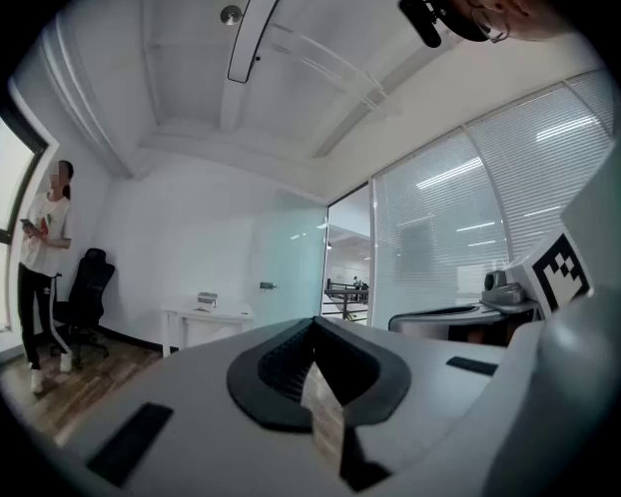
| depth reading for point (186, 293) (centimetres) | 140 |
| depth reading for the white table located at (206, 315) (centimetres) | 103 |
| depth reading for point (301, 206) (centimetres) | 218 |
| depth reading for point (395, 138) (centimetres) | 139 |
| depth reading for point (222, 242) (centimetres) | 166 |
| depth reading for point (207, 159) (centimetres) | 172 |
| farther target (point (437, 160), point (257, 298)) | point (257, 298) |
